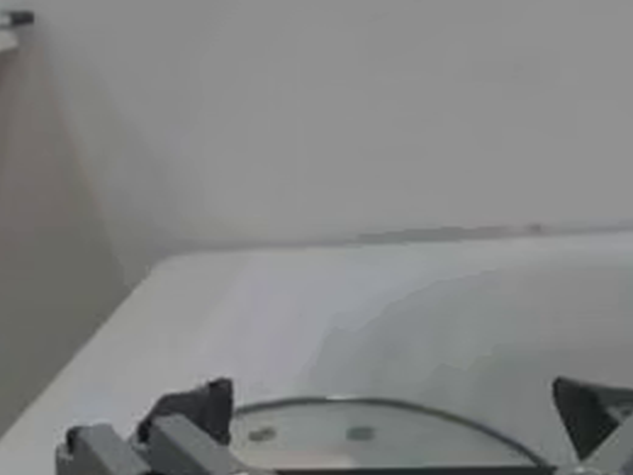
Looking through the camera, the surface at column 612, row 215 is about 64.1 cm away.
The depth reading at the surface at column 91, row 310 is 77.4 cm.
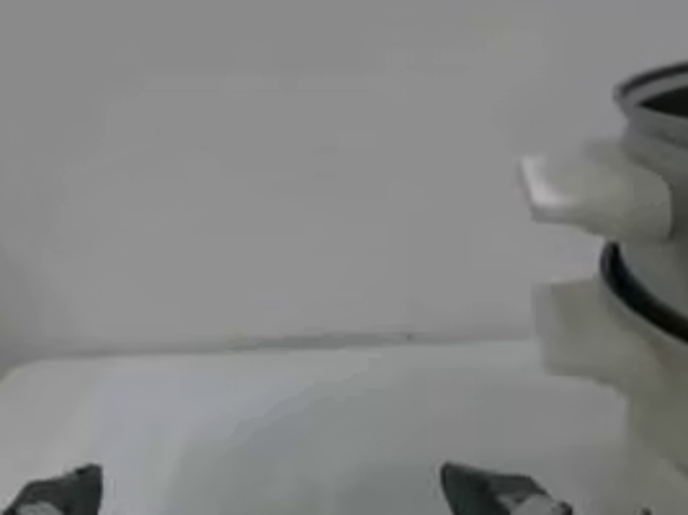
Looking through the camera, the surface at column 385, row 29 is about 61.1 cm away.
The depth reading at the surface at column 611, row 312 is 33.9 cm.
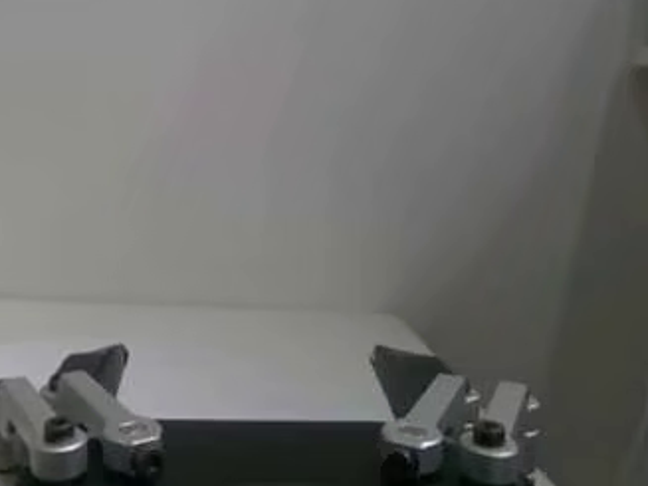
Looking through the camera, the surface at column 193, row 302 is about 66.6 cm away.
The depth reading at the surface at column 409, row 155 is 67.5 cm.
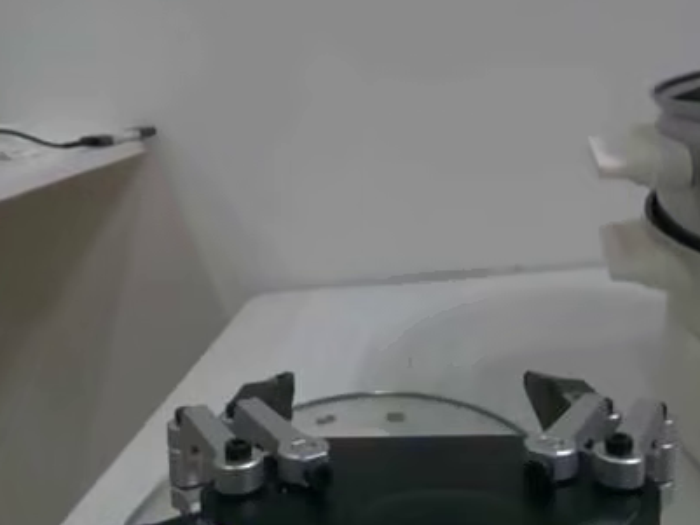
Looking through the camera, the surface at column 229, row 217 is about 71.2 cm away.
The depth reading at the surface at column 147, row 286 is 77.2 cm.
